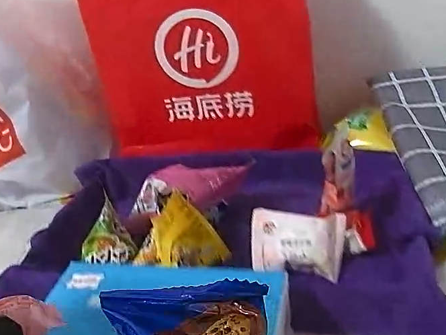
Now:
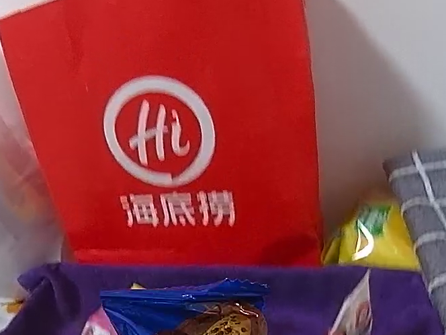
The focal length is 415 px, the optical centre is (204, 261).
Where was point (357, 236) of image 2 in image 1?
[346, 130]
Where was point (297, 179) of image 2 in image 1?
[298, 82]
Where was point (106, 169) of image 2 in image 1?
[154, 77]
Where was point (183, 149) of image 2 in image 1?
[215, 60]
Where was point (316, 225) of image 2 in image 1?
[313, 116]
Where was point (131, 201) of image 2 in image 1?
[173, 102]
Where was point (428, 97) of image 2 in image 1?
[400, 30]
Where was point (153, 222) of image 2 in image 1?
[190, 117]
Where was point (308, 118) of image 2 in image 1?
[305, 37]
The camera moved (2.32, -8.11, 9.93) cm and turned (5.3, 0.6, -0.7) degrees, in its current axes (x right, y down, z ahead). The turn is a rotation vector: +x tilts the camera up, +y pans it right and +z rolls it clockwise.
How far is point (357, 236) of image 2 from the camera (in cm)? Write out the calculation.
Match in image 1: (346, 130)
Lens distortion: too large to triangulate
Depth ≈ 33.0 cm
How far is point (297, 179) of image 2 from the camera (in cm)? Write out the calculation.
Match in image 1: (298, 82)
Lens distortion: too large to triangulate
Depth ≈ 29.1 cm
